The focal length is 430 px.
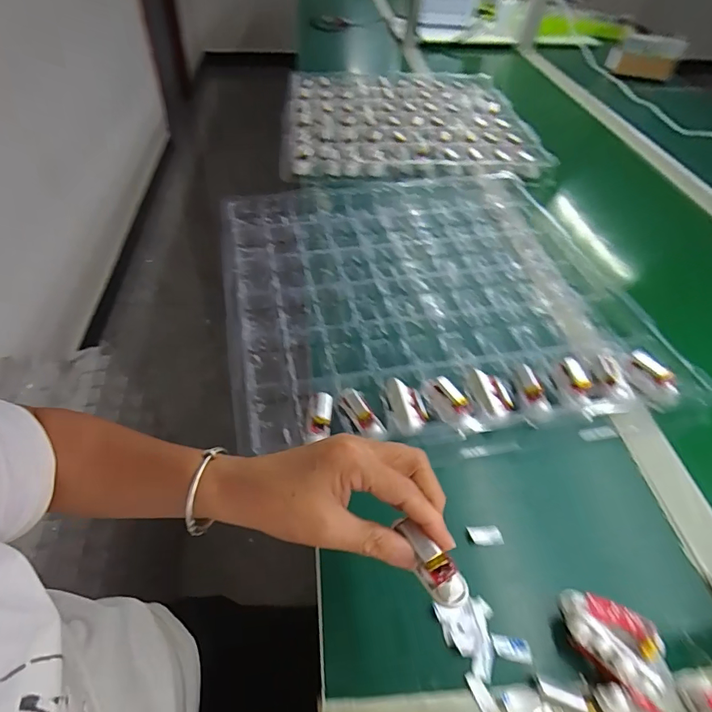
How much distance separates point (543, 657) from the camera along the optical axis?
32.0cm

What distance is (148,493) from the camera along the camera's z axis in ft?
0.931

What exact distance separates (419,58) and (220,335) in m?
1.078

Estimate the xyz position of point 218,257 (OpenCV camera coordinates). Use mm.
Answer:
(-536, -373, 1625)

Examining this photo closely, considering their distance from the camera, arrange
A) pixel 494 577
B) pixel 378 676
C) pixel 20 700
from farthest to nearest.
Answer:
pixel 494 577 → pixel 378 676 → pixel 20 700

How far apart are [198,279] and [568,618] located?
1.569 m

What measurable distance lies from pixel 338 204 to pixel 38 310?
92.5cm

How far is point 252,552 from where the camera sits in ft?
3.494

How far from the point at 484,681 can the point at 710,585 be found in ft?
0.658

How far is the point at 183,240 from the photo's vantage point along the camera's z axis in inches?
64.45

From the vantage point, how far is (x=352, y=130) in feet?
2.774

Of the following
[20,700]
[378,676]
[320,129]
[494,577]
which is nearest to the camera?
[20,700]

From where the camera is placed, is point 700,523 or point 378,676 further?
point 700,523

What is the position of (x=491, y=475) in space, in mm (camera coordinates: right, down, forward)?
(119, 110, 404)

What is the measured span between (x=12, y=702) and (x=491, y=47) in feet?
5.615

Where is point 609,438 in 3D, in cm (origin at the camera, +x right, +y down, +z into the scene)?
(23.7, 8.0, 44.1)

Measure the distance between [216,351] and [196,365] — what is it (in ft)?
0.253

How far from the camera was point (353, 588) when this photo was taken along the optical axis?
1.043 feet

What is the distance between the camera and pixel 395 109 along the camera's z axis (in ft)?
3.094

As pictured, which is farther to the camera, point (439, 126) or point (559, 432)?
point (439, 126)

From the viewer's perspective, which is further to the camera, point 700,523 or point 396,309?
point 396,309

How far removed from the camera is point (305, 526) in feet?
0.834

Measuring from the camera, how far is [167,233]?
1661 millimetres
